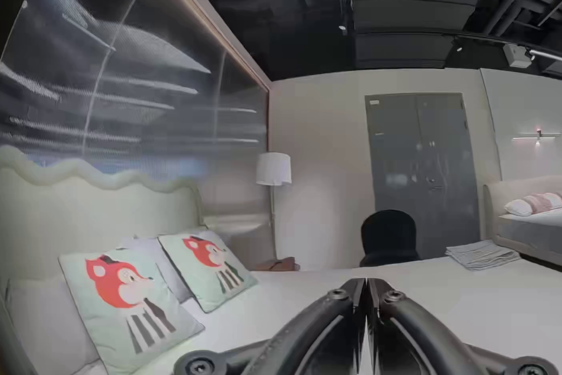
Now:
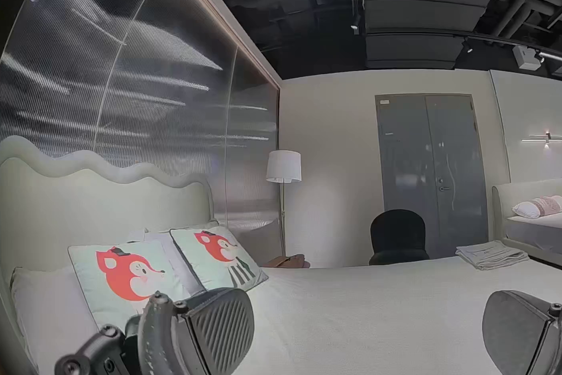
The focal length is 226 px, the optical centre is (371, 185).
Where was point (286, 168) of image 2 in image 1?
[276, 170]
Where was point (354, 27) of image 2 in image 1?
[343, 27]
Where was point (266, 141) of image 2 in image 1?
[255, 143]
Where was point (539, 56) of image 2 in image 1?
[529, 53]
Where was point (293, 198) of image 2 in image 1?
[284, 200]
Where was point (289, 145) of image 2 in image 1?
[278, 147]
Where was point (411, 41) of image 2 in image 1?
[400, 41]
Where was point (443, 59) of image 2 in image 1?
[432, 58]
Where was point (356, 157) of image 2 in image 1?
[346, 158]
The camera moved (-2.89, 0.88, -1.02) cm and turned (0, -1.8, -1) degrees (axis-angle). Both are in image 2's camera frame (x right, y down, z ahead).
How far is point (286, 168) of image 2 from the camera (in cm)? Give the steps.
Same point in image 1: (276, 170)
Lens distortion: too large to triangulate
Estimated depth ≈ 212.2 cm
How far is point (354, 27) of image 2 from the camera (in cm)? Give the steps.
Same point in image 1: (343, 27)
Lens distortion: too large to triangulate
Estimated depth ≈ 179.0 cm
